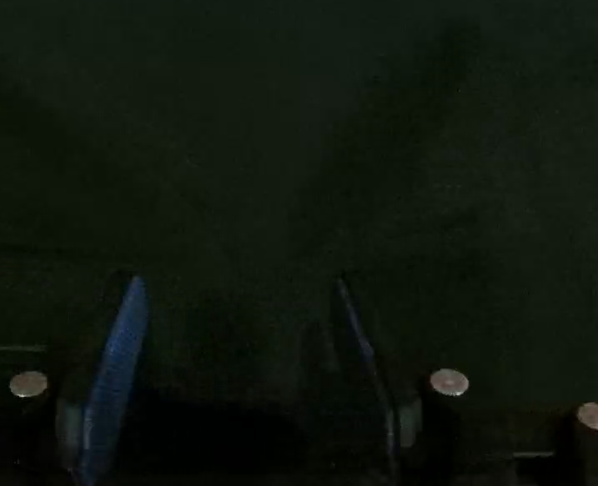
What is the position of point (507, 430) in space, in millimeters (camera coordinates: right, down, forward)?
(35, 32, 77)

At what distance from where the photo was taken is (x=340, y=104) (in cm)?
20.3

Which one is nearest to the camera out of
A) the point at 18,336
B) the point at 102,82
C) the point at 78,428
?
the point at 78,428

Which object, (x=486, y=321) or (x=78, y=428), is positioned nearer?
(x=78, y=428)

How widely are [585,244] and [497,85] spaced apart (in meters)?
0.082

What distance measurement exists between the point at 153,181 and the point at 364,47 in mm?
106

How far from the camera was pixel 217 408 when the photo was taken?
0.169 metres

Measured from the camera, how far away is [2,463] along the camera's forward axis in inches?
2.59

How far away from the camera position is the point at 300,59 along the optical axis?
0.675ft

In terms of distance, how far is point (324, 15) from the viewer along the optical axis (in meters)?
0.213

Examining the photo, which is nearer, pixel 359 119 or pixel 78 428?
pixel 78 428

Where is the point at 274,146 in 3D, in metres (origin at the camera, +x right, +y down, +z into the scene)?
(-0.009, -0.037, 0.195)

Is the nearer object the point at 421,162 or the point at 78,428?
the point at 78,428

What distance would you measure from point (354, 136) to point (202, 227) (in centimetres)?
6.9

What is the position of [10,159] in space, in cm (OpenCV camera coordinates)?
(-11.4, -3.0, 18.0)

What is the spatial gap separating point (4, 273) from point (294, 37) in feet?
0.503

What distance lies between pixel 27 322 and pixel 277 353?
0.297ft

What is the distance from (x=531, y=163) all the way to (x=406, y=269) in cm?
7.7

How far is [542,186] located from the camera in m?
0.205

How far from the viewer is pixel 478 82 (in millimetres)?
214

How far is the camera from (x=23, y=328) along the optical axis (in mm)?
166

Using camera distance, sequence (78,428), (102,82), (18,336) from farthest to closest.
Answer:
(102,82) → (18,336) → (78,428)

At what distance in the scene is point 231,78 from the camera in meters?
0.200
